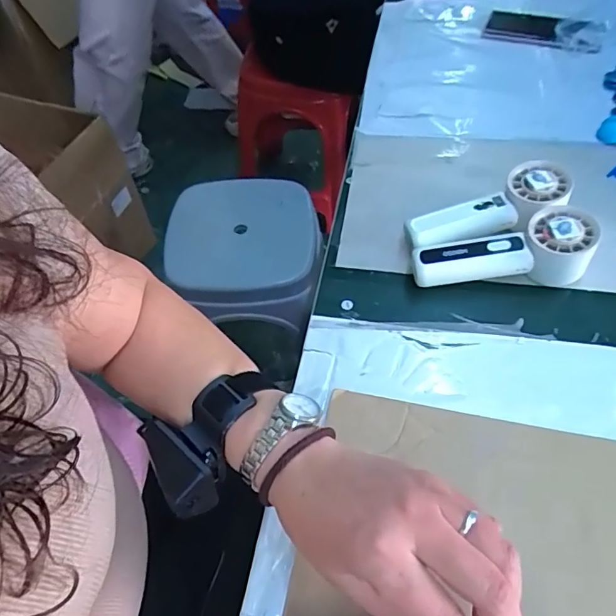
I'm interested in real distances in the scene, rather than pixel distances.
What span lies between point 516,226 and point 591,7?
43.2 centimetres

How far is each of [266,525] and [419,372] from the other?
0.570ft

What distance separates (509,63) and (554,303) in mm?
418

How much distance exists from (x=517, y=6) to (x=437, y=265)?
57.8cm

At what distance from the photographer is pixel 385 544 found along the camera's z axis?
23.3 centimetres

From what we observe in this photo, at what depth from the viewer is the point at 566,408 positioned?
39.0cm

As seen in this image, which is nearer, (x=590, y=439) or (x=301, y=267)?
(x=590, y=439)

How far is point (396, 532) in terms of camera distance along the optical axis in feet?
0.78

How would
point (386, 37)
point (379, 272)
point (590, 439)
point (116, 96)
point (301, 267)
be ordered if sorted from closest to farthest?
1. point (590, 439)
2. point (379, 272)
3. point (386, 37)
4. point (301, 267)
5. point (116, 96)

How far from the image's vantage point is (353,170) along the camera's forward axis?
56.8 centimetres

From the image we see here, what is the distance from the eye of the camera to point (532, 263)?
440 mm

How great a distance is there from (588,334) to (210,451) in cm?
33.2

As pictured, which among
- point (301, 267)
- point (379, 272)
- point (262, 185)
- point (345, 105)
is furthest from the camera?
point (345, 105)

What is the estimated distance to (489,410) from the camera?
392 mm

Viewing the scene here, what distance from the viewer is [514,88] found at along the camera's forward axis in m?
0.66

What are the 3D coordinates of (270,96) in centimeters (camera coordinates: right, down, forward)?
(-9.2, -52.0, 121.0)

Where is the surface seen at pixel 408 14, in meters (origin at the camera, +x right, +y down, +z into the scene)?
(0.163, -0.474, 0.794)

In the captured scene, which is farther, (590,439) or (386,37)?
(386,37)

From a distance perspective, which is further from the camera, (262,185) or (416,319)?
(262,185)

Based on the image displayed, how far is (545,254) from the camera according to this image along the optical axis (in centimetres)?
42.9

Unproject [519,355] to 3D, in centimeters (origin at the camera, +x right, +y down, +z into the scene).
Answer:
(18.2, 4.1, 42.2)

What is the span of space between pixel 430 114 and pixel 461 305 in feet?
1.00

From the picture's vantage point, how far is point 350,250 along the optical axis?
1.661ft
